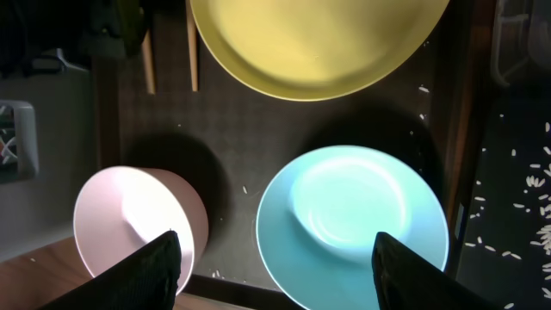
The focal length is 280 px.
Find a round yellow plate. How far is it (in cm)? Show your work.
Position in the image: (306, 50)
Endpoints: (210, 50), (414, 50)
Size in pixels = 414 - 210 = 204 px
Physical size ≈ 14.7 cm
Depth = focal length × physical size / size in pixels = 280 × 14.7 / 204 = 20.2 cm
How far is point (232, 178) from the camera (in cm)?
24.5
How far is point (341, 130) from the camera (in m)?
0.215
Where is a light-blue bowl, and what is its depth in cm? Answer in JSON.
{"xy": [345, 194], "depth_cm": 21.8}
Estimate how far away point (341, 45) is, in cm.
20.5
